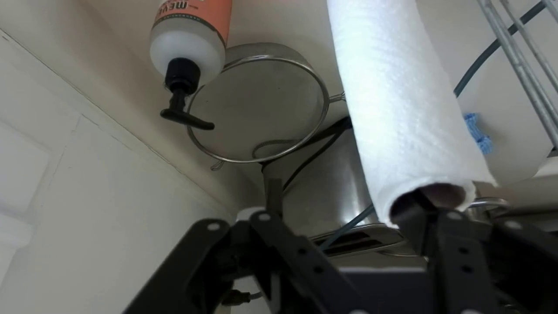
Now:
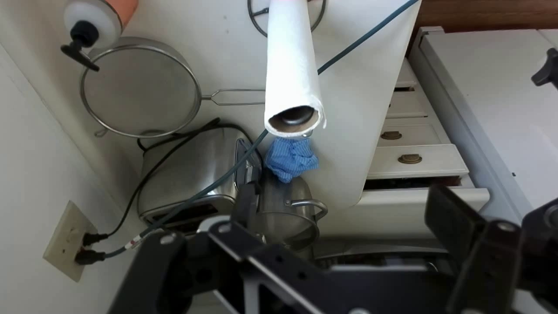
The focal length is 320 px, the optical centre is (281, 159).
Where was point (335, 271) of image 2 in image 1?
on the gripper
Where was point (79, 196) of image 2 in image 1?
hidden
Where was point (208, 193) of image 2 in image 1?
[358, 224]
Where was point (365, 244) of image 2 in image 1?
[539, 217]
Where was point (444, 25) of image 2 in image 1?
out of view
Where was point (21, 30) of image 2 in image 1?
[108, 79]
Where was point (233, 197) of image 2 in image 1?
[392, 226]
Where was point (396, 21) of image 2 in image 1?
out of view
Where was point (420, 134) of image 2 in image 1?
out of view
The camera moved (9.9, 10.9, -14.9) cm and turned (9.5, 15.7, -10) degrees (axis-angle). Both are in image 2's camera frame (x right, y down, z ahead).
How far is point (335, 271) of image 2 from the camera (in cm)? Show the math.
Same point in image 1: it moves with the camera, so can't triangulate
Depth by eye ≈ 8.8 cm
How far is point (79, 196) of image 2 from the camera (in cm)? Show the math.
Same point in image 1: hidden, so can't triangulate
Depth by eye ≈ 62.1 cm
